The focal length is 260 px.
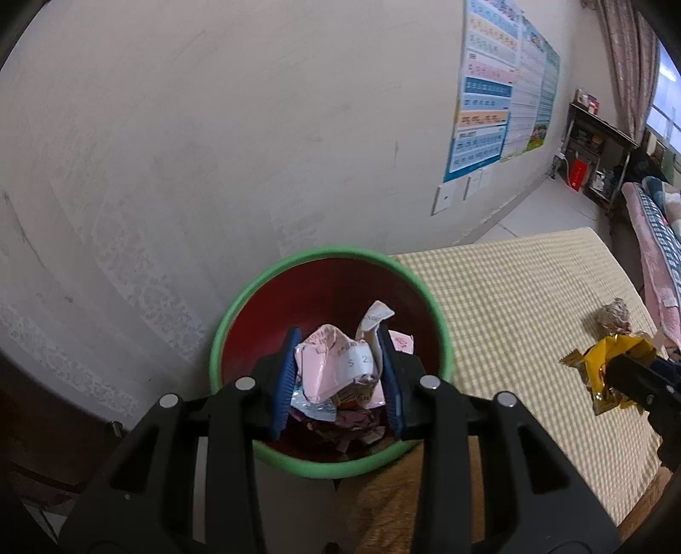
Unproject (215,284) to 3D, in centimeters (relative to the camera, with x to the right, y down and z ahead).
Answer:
(-19.8, 2.5, 39.1)

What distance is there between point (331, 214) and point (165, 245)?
11.07 inches

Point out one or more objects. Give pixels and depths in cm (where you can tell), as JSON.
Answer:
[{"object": "curtained window", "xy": [630, 64]}, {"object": "pink crumpled wrapper", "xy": [336, 367], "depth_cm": 9.8}, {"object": "green-rimmed bin", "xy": [238, 307], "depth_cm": 28.4}]

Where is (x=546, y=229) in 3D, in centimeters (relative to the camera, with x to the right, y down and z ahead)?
(121.0, -23.0, 115.6)

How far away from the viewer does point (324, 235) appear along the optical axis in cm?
47.9

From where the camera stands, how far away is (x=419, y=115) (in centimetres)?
42.8

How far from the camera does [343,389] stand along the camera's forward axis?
9.4 centimetres

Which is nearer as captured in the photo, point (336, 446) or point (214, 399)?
point (214, 399)

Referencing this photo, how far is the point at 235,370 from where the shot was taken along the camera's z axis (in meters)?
0.271

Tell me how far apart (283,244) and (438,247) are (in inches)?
23.74

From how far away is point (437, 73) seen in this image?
14.86 inches

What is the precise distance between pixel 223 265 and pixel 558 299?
1.711ft

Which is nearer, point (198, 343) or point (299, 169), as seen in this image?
point (299, 169)

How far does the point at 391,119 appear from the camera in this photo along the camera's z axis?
1.300 feet

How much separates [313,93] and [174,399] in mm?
359

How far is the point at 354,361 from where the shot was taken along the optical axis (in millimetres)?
96

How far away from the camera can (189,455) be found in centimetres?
5.5

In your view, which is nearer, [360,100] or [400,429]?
[400,429]
